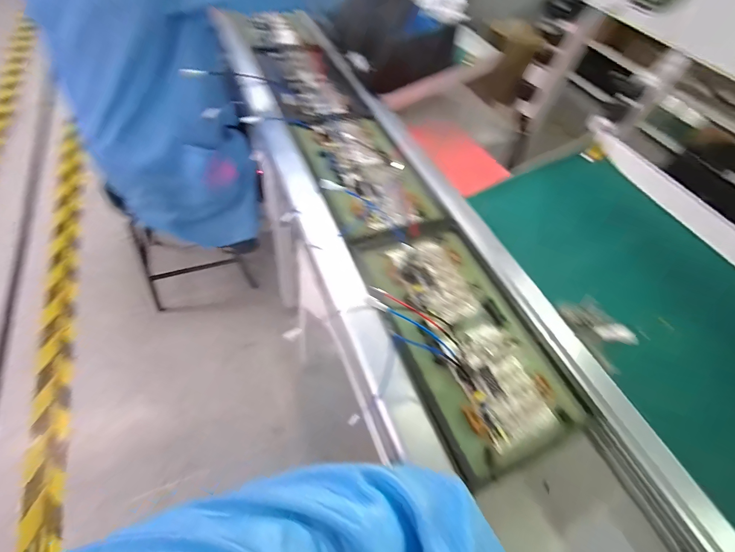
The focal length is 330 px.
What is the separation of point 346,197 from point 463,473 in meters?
0.410

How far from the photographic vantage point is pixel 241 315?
122.8 centimetres

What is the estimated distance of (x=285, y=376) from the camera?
1.113 meters

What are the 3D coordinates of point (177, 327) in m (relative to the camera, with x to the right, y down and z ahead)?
(-0.687, 0.186, 1.196)

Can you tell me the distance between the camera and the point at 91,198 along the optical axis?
56.19 inches

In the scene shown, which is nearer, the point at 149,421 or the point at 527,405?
the point at 527,405

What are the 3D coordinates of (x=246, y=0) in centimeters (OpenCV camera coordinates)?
(-26.0, -59.4, 71.4)

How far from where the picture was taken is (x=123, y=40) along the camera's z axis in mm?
661

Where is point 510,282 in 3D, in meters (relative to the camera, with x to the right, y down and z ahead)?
(0.222, 0.010, 0.514)

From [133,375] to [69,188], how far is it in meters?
0.948

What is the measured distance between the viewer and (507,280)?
1.689ft

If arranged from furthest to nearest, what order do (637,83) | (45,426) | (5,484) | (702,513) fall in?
(45,426), (5,484), (637,83), (702,513)

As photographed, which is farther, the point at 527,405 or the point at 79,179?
the point at 79,179

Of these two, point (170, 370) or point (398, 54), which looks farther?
point (170, 370)

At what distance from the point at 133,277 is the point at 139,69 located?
0.773m

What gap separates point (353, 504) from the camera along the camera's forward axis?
0.220 metres

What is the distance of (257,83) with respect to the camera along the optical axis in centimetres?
66.5

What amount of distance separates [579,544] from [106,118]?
1102mm

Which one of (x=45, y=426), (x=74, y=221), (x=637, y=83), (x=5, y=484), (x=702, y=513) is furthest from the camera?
(x=74, y=221)

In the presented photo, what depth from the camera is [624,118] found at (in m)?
0.705

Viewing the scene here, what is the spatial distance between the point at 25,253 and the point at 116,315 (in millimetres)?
540

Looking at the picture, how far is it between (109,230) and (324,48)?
3.646 feet

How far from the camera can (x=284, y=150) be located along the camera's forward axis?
61.5 cm
